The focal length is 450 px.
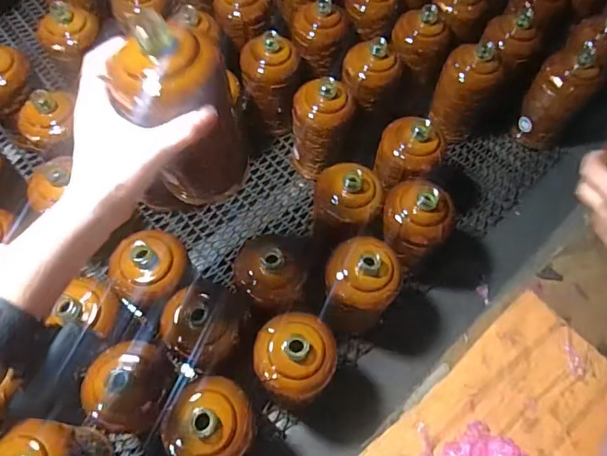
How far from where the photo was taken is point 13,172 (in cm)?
64.6

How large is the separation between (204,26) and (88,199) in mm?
479

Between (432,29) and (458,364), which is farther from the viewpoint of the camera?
(432,29)

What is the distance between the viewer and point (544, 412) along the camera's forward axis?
24.93 inches

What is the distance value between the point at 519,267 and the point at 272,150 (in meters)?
0.460

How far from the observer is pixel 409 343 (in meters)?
0.667

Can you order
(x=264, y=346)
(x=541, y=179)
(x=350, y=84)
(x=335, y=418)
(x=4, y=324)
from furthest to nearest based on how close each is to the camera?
1. (x=541, y=179)
2. (x=350, y=84)
3. (x=335, y=418)
4. (x=264, y=346)
5. (x=4, y=324)

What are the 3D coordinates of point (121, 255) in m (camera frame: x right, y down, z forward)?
(-0.215, 0.032, 0.534)

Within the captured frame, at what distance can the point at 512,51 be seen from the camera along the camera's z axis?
2.486 ft

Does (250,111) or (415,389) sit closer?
(415,389)

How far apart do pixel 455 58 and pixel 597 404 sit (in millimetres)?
552

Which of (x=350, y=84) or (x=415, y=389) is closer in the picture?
(x=415, y=389)

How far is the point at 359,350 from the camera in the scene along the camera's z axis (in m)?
0.657

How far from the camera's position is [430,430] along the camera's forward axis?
60.8 cm

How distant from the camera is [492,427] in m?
0.619

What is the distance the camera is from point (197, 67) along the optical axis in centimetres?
35.7

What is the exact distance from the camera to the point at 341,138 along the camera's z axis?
75.9 centimetres

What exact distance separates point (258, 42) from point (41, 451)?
597 mm

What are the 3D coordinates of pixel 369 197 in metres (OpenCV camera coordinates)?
(0.086, -0.040, 0.589)

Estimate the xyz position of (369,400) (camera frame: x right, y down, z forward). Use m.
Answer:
(0.092, 0.239, 0.629)

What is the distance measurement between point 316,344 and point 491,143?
56.4cm

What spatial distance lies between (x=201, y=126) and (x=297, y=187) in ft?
1.418

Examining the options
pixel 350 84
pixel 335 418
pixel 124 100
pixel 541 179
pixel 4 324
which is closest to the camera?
pixel 4 324
